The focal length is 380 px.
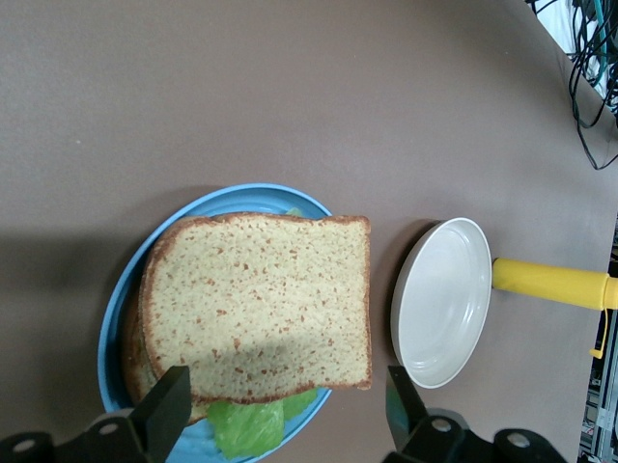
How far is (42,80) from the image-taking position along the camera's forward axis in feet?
0.610

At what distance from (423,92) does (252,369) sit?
1.074 feet

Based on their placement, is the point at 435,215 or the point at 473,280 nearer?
the point at 435,215

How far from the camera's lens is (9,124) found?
0.590 feet

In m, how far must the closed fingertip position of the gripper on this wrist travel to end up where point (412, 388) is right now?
0.056

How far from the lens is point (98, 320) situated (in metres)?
0.216

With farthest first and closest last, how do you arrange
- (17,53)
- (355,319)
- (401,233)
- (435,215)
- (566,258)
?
(566,258)
(435,215)
(401,233)
(355,319)
(17,53)

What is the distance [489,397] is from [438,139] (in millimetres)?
440

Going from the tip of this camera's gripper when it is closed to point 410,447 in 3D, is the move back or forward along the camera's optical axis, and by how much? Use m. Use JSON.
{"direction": "back", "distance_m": 0.069}

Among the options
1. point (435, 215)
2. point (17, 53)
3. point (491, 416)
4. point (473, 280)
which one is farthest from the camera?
point (491, 416)

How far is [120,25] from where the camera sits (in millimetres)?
205

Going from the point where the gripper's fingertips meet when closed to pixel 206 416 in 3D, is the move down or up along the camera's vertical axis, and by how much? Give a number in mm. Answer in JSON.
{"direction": "down", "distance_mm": 56}

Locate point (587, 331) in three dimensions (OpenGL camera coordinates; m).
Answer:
(0.747, -0.260, -1.006)

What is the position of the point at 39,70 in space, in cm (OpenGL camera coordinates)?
(-13.6, 8.2, -18.5)

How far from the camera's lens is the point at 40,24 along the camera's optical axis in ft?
0.601

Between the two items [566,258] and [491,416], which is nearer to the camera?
[491,416]

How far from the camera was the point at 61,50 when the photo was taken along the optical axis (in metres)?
0.190

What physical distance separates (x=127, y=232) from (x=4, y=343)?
8.0 centimetres

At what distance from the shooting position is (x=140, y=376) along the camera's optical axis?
213 millimetres

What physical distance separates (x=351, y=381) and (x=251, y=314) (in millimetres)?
81

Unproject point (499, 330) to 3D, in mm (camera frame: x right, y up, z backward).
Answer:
(304, -154, -602)

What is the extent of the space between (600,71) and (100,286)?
3.298 feet

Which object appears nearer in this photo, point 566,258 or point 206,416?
point 206,416

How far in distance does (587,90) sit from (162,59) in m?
0.869

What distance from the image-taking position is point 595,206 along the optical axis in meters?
0.909

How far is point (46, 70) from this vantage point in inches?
7.35

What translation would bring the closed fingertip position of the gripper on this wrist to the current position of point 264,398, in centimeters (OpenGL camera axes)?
(-1.8, -3.3, -5.4)
